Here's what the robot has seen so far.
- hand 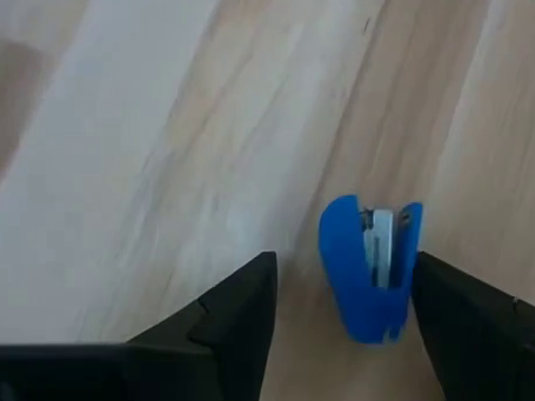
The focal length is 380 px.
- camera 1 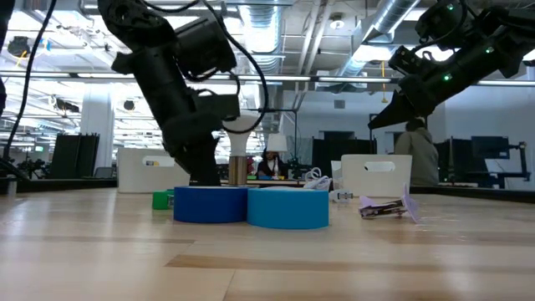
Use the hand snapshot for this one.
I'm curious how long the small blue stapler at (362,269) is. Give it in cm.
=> 3.5 cm.
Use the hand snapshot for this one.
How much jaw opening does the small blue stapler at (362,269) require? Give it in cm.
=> 2.4 cm.
